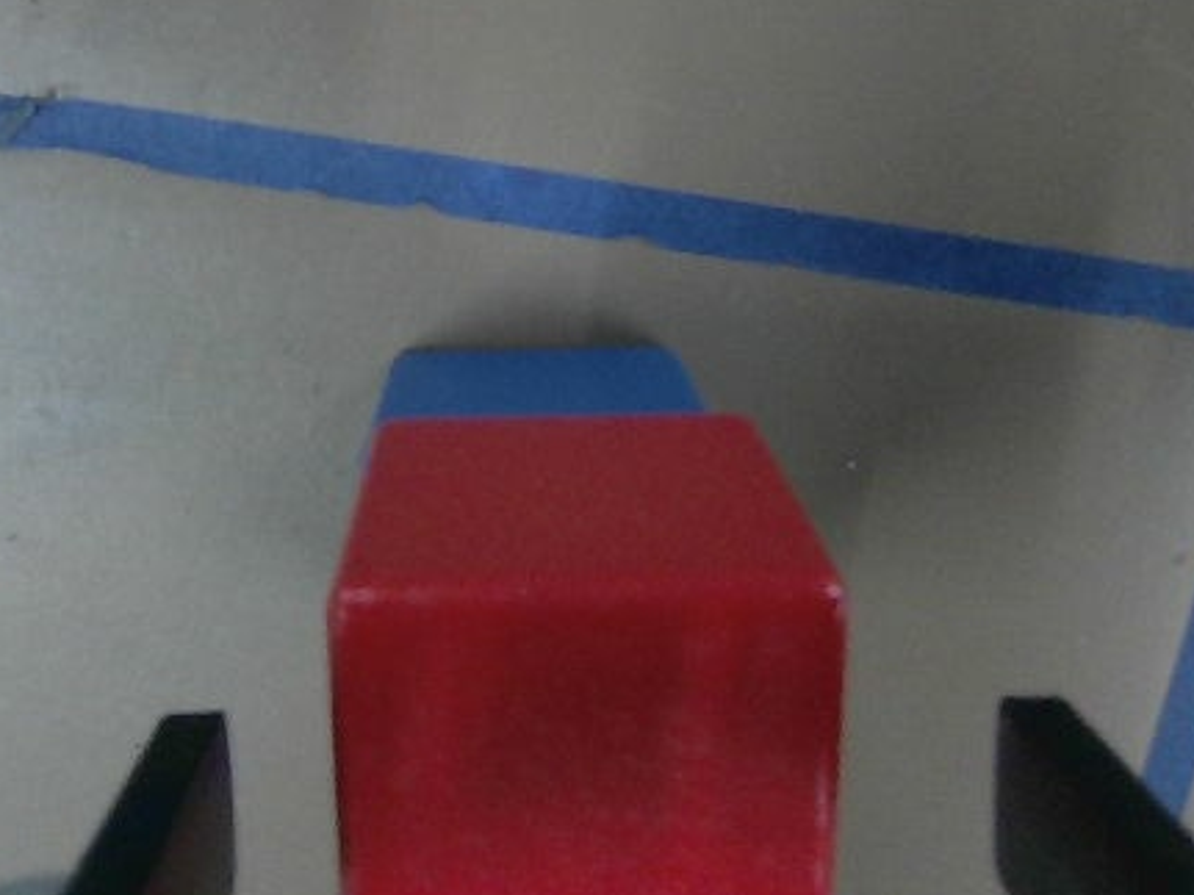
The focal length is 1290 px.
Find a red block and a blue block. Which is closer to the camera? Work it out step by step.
Red block: at (588, 610), depth ≈ 12.3 cm
Blue block: at (599, 380), depth ≈ 19.9 cm
Comparison: 12.3 < 19.9
Answer: red block
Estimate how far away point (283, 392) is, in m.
0.219
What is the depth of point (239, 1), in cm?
20.5
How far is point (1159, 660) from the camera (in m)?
0.232
